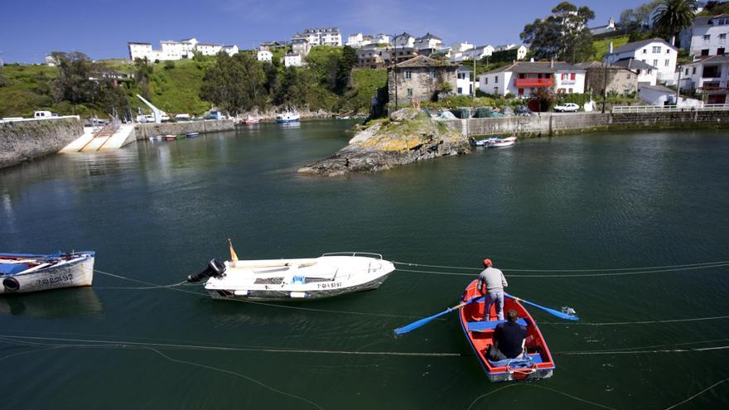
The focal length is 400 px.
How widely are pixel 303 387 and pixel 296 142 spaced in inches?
2455

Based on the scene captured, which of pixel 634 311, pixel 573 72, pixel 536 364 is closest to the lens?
pixel 536 364

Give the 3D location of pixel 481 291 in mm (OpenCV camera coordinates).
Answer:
(3913, 2876, 13391)

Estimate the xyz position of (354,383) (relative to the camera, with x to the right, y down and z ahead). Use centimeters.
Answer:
(-30, 512, 1147)

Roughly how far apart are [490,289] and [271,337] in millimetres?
7539

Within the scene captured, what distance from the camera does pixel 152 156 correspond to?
198 ft

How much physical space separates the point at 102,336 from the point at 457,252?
597 inches

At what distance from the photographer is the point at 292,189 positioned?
34031mm

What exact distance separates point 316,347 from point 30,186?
41.3 meters

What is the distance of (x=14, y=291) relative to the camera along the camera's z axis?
17.1 metres

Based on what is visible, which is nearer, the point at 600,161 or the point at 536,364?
the point at 536,364

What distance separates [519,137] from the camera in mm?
62156

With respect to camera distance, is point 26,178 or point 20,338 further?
point 26,178

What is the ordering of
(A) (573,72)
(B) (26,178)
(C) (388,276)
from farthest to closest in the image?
(A) (573,72)
(B) (26,178)
(C) (388,276)

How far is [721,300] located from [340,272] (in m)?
14.3

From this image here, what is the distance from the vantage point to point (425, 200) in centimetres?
2897

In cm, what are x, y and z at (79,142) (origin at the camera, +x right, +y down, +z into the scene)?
(-5002, -1107, 7050)

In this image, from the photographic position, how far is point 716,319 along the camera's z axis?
44.9 feet

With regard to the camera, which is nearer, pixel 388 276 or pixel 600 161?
pixel 388 276

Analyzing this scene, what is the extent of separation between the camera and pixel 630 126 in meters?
65.3

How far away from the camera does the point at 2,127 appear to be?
172ft

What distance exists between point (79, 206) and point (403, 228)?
25.7 meters

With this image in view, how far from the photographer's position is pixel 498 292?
40.9ft
